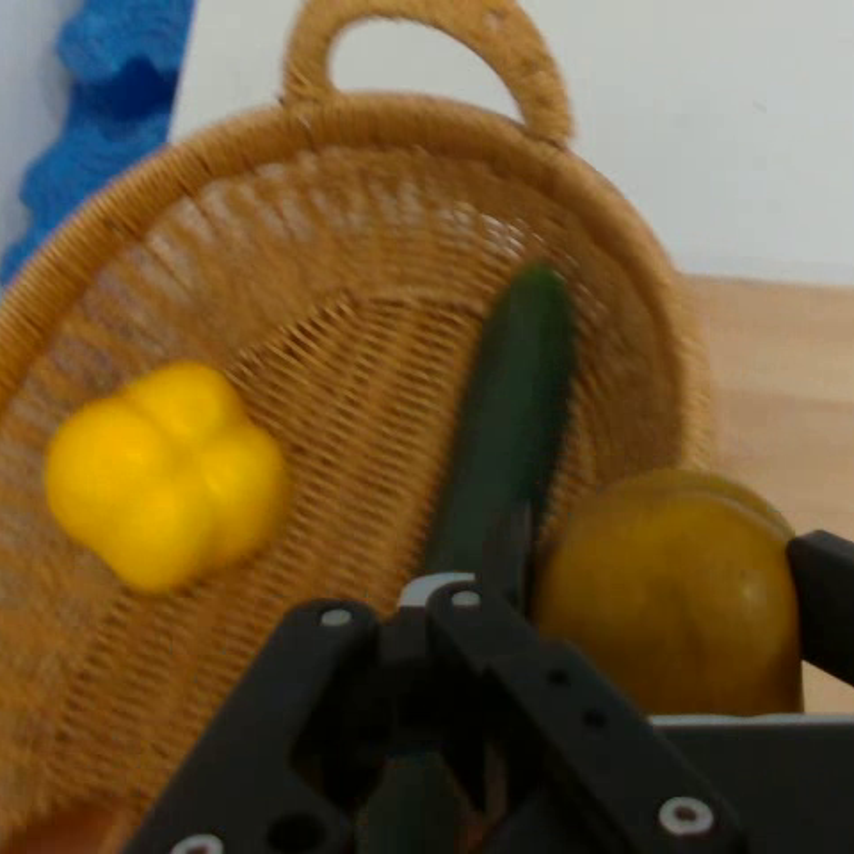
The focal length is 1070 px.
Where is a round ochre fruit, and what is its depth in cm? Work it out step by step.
Location: (669, 579)
Edges: (536, 592), (794, 592)
Size in the image = 794 - 536 = 258 px
Physical size ~ 4.1 cm
Distance = focal length * physical size / size in the image = 1070 * 4.1 / 258 = 17.0 cm
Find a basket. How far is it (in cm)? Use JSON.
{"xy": [429, 125], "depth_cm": 37.5}
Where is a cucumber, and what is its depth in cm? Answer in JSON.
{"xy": [509, 410], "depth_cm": 34.3}
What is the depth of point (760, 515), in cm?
18.1
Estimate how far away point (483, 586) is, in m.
0.15
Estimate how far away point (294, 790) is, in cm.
10.5
